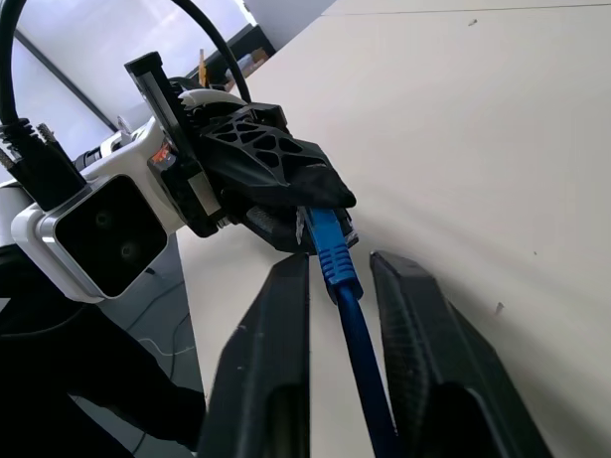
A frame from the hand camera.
From the look of it, the spot at (545,27) is 28.3 cm from the camera.
The spot at (474,275) and the spot at (272,216) differ in depth, and the closer of them is the spot at (272,216).
Of the spot at (8,33) and the spot at (203,306), the one nearer the lens is the spot at (8,33).
Measured point to point, the spot at (545,27) and the spot at (509,276) are 21.2 cm apart.
In camera coordinates, the spot at (500,306) has a depth of 17.4 cm.
